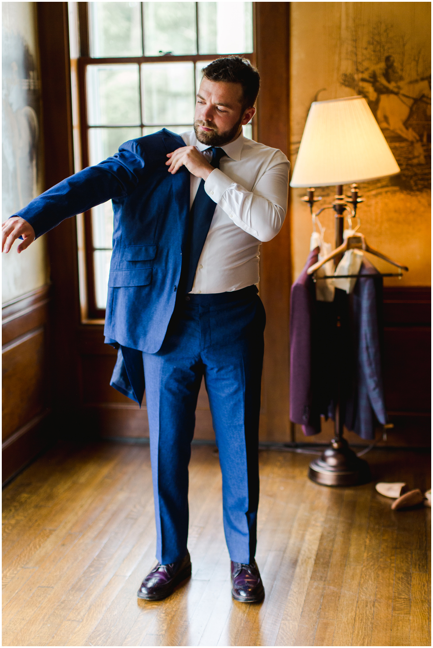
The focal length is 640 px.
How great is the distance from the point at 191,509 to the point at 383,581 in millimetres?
884

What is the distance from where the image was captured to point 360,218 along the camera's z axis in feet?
10.5

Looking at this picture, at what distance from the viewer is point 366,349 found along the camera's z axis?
2.88 m

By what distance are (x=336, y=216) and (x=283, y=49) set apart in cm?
88

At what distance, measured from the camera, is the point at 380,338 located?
2.88 meters

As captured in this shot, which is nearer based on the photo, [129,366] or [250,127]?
[129,366]

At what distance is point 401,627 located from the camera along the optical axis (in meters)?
1.98

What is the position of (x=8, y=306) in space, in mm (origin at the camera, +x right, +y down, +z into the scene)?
(-966, -82, 2961)

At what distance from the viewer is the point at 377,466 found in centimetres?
316

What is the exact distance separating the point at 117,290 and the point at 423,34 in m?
2.05

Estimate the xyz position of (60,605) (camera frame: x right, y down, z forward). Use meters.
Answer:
(-0.51, 0.93, 2.10)

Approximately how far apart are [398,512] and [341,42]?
2183mm

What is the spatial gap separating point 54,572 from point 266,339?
1.58 meters

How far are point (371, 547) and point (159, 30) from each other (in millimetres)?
2632

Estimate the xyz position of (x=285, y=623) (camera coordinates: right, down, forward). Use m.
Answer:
(0.22, 0.94, 2.01)

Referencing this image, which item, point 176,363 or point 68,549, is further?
point 68,549

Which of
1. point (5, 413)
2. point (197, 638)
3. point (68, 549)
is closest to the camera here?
point (197, 638)

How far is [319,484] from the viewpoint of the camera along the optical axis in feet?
9.79

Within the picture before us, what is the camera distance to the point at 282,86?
122 inches

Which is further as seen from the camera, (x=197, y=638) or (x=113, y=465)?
(x=113, y=465)

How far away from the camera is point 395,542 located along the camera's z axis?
8.12 feet

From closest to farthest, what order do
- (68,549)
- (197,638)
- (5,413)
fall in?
(197,638), (68,549), (5,413)

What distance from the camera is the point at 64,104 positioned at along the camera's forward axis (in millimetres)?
3254
